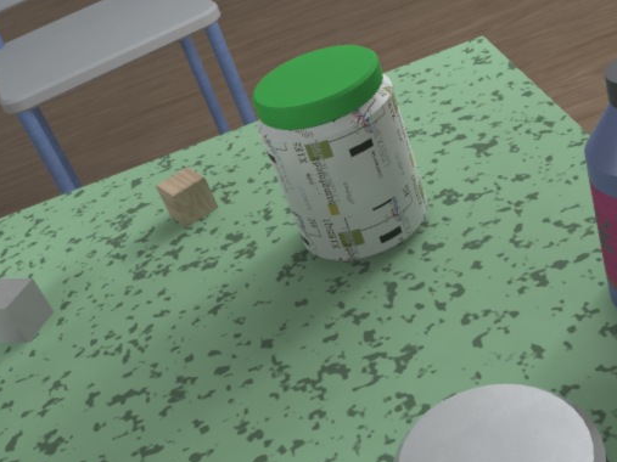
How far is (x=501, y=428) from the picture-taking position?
13.85 inches

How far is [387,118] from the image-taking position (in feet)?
1.64

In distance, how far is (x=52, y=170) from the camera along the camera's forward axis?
5.391ft

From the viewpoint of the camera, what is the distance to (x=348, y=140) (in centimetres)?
48.8

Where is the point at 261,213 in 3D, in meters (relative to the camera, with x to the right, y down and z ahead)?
(-0.034, -0.013, 0.627)

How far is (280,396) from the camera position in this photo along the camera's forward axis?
463 mm

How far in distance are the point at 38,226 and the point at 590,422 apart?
51.6 cm

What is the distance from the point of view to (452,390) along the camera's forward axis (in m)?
0.43

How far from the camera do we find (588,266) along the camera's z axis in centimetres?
46.7

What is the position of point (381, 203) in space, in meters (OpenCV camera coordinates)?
(0.043, -0.016, 0.514)

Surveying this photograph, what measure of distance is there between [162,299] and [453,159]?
219 millimetres

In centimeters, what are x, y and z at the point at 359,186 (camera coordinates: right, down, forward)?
(3.0, -2.6, 50.4)

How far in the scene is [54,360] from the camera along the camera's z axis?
0.56 metres

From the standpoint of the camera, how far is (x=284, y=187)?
530 mm
